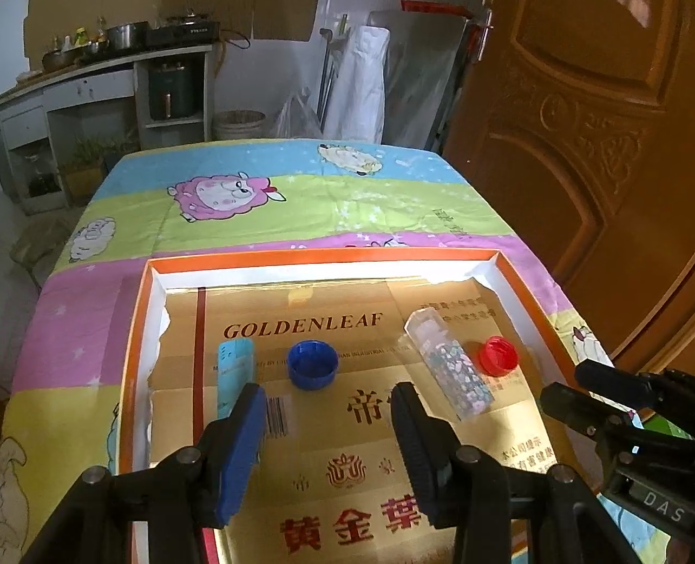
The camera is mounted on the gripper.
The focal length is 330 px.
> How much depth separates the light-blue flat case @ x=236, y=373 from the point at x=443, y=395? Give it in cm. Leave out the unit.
3
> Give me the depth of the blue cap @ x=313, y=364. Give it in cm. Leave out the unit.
19
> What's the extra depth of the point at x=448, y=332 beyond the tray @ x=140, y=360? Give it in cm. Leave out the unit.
5
